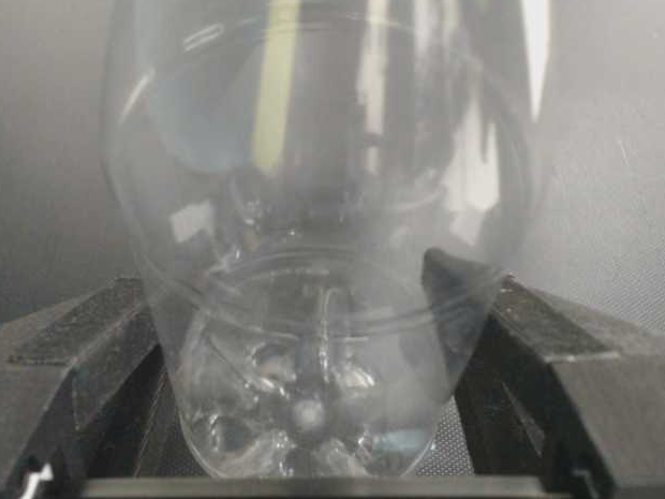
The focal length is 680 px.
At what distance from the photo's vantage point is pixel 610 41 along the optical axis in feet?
0.583

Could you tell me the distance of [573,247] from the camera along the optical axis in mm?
148

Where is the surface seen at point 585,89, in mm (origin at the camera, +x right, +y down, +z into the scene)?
(63, -40, 171)

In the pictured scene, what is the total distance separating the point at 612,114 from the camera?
167 mm

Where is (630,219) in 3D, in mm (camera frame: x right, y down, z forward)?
(66, -7, 153)

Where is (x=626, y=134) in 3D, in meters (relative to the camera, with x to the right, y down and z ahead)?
(0.071, -0.028, 0.164)

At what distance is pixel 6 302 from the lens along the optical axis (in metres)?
0.137

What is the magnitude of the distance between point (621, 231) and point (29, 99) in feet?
0.459

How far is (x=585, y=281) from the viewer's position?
0.471 ft

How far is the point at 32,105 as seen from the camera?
16.0 centimetres

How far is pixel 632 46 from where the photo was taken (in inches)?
6.96

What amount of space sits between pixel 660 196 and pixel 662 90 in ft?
0.107

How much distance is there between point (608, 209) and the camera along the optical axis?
0.504 feet

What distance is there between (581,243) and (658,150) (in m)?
0.035

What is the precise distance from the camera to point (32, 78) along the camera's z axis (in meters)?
0.163
